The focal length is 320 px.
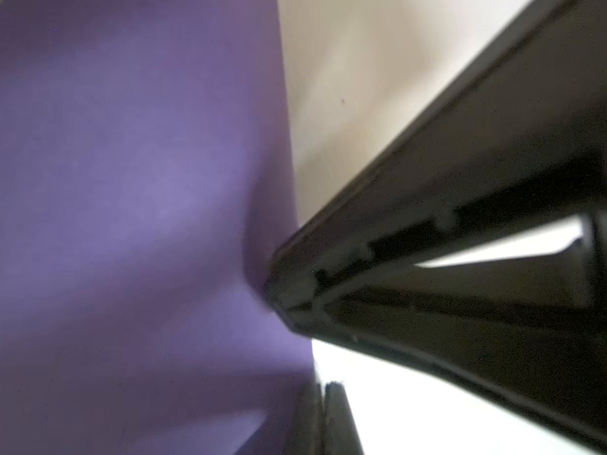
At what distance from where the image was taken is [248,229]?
93 mm

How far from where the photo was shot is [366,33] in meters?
0.105

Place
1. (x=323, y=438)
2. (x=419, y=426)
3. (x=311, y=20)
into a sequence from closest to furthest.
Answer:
(x=323, y=438) → (x=311, y=20) → (x=419, y=426)

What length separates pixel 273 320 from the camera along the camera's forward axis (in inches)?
3.88

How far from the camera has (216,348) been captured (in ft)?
0.306

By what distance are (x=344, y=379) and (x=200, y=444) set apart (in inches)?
1.80

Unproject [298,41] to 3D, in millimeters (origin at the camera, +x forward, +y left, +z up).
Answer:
(94, 1, 51)

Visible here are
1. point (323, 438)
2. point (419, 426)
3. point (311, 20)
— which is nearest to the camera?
point (323, 438)

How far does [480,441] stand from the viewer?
143mm

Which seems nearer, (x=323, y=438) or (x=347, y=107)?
(x=323, y=438)

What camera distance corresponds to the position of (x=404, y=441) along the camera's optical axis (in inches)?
4.75

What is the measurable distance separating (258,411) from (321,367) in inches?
0.88

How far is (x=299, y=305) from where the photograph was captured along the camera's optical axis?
78 mm

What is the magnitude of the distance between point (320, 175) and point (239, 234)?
30 mm

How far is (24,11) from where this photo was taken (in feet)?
0.222

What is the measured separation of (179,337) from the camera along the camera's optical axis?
8.9 cm

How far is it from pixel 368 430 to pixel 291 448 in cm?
5.2

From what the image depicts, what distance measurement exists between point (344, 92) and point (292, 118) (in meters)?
0.021

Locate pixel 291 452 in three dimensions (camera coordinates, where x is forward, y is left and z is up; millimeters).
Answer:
(71, 2, -45)

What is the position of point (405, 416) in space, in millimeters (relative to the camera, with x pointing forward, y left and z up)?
(121, -39, -66)

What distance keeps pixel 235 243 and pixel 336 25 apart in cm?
7.1

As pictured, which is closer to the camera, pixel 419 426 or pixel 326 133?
pixel 326 133
